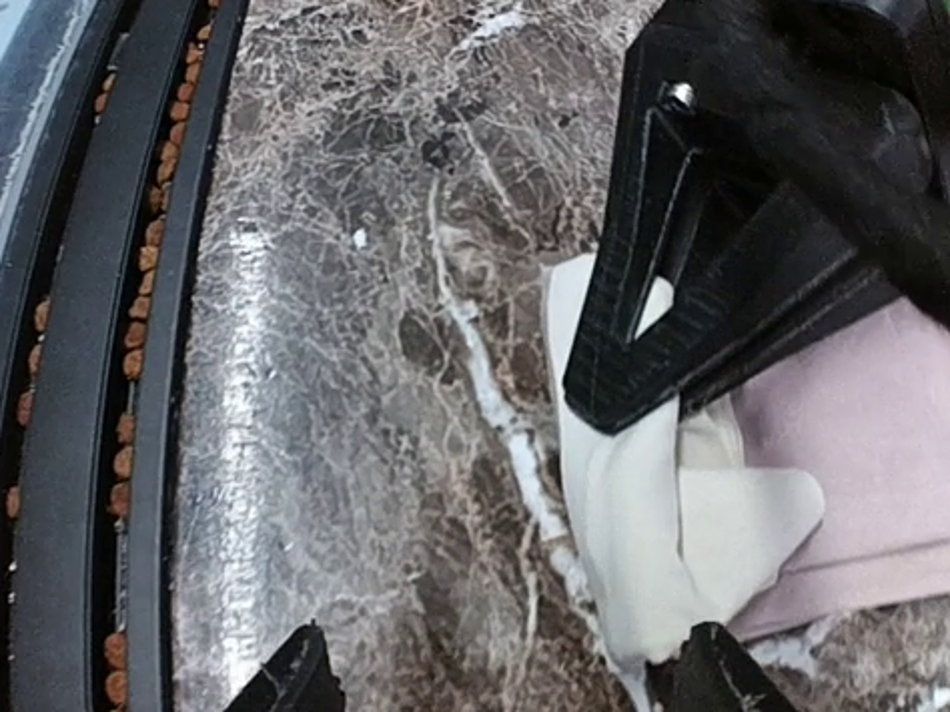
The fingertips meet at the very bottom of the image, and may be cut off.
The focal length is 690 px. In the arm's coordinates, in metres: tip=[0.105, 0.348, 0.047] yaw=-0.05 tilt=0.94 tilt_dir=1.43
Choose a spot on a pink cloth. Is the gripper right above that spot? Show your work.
Pink cloth: pixel (944, 472)
Where the gripper would land: (485, 689)
Gap right in the picture: about 0.114 m
Gap up in the picture: about 0.042 m
Picture right, in the arm's axes = (cos(yaw), sin(yaw)) = (cos(-0.05), sin(-0.05)) = (0.999, -0.050)
Picture up, in the arm's axes = (-sin(yaw), cos(yaw)) = (0.050, 0.999)
Move = gap right * picture right + gap up * picture up = 0.114 * (0.999, -0.050) + 0.042 * (0.050, 0.999) = (0.116, 0.036) m
Target = tip + move = (0.105, 0.348) + (0.116, 0.036) = (0.221, 0.384) m
Distance to move = sqrt(0.116^2 + 0.036^2) = 0.121 m
Lined up (within 0.02 m)? 0.121 >= 0.02, so no
